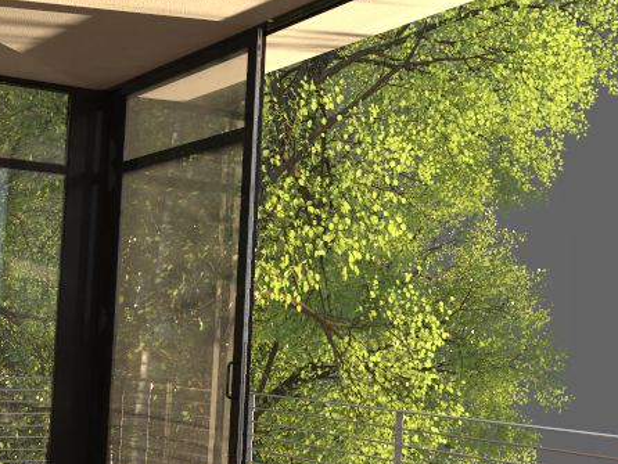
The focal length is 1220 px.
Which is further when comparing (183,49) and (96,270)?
(96,270)

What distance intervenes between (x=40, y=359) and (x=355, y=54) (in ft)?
22.2

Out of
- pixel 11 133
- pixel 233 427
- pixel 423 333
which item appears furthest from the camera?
pixel 423 333

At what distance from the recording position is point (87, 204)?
7.04 meters

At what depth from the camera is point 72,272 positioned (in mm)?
6976

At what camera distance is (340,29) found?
586cm

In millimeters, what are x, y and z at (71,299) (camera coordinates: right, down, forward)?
(-1333, 383, 6961)

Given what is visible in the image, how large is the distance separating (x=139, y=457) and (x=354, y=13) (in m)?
2.53

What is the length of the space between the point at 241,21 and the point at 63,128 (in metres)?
1.98

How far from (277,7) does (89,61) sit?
1.38 m

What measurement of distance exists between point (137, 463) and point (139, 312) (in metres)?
0.78

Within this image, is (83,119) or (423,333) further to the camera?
(423,333)

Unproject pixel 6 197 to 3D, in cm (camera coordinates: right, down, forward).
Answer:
(-166, -19, 682)

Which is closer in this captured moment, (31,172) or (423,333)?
(31,172)

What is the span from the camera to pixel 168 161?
6.29m

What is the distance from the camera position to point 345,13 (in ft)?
17.8

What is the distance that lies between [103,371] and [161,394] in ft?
2.98

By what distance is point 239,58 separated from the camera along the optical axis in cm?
566

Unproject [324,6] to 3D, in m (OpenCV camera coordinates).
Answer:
(0.07, -0.94, 5.11)

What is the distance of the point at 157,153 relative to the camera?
640cm

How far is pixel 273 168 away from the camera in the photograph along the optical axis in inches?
483

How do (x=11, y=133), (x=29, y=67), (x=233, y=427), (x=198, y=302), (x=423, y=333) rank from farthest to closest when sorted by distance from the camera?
(x=423, y=333), (x=11, y=133), (x=29, y=67), (x=198, y=302), (x=233, y=427)

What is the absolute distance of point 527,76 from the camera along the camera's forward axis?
36.8 ft
